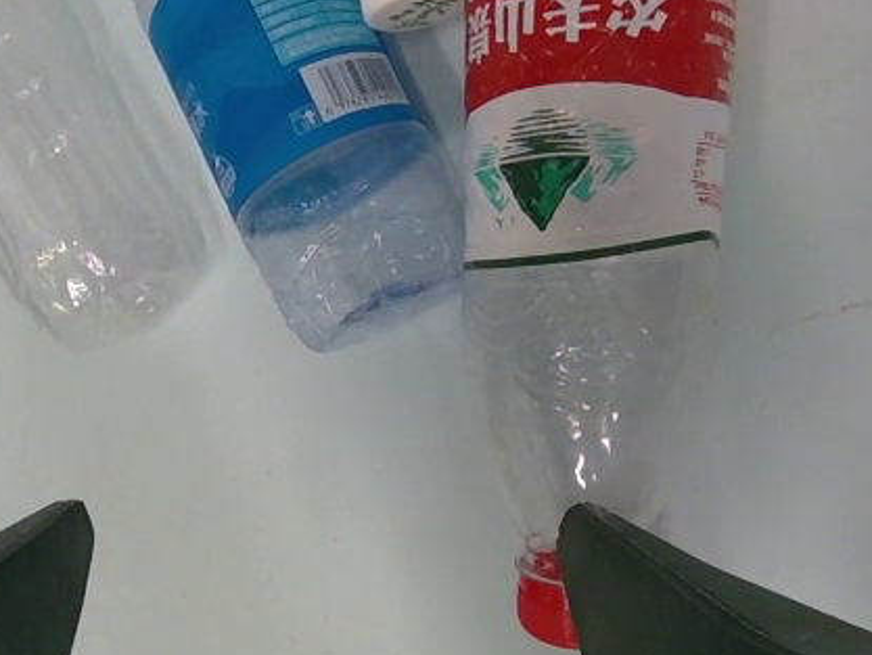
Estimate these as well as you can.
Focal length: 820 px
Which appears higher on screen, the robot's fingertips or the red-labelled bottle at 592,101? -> the red-labelled bottle at 592,101
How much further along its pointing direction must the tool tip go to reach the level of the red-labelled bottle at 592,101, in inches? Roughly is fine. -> 3
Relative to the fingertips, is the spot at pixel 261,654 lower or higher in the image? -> lower
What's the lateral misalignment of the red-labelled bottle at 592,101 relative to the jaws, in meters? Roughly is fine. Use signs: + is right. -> 0.06
